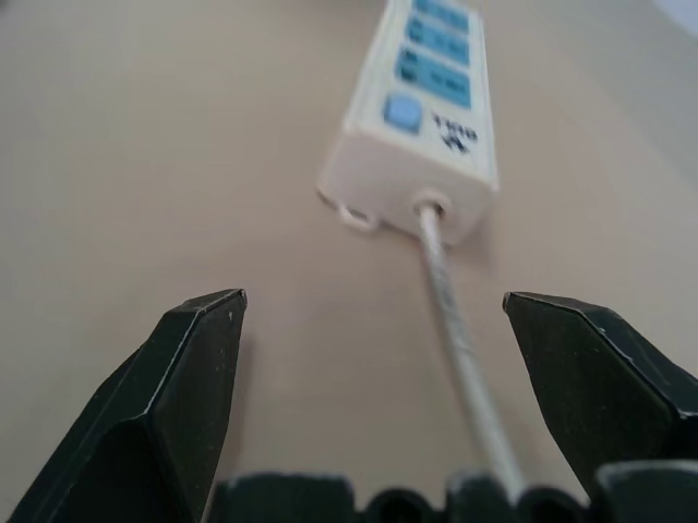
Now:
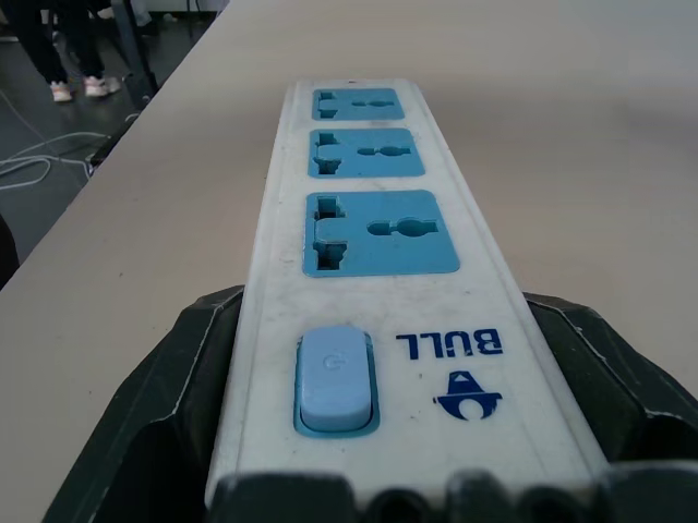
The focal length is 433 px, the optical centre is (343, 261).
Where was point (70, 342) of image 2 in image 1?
[58, 54]
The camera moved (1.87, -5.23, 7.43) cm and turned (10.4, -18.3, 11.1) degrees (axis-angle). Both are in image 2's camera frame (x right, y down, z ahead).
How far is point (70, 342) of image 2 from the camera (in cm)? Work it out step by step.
Match in image 1: (58, 54)
Lens distortion: small
Corrected for the turn = (58, 54) rotated by (-10.4, 18.3, -11.1) degrees = (215, 200)
Disparity in x = 215 - 70 = 145 px
Pixels from centre = 215 - 343 = -128 px
Depth = (focal length * move right - pixels from centre * move ahead) / disparity = (433 * 1.87 - (-128) * 7.43) / 145 = (809.71 - (-951.04)) / 145 = 1760.75 / 145 = 12.1 cm
